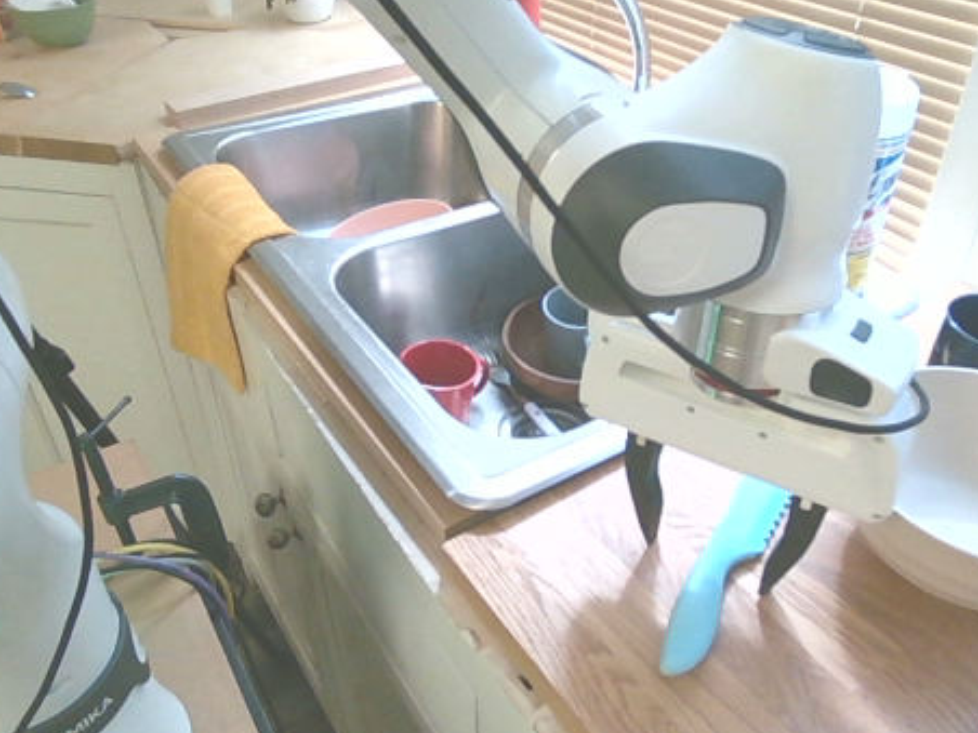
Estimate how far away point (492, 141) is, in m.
0.45
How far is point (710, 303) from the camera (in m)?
0.45
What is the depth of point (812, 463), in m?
0.48
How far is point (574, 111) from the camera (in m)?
0.40
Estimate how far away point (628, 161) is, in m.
0.36
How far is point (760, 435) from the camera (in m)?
0.49
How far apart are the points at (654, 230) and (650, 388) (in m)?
0.17
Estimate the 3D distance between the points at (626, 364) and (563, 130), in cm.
18.1
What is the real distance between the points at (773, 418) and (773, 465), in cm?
3.1
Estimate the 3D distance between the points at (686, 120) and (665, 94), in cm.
2.0
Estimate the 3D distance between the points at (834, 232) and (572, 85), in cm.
14.6
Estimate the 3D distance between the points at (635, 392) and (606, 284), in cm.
16.5
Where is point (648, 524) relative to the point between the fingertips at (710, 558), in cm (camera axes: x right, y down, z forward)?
-4.2, -2.3, 0.4
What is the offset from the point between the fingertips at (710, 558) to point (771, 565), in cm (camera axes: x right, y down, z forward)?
2.8, -0.6, -4.3
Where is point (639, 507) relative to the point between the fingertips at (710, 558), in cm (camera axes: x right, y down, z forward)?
-4.8, -3.5, 0.1
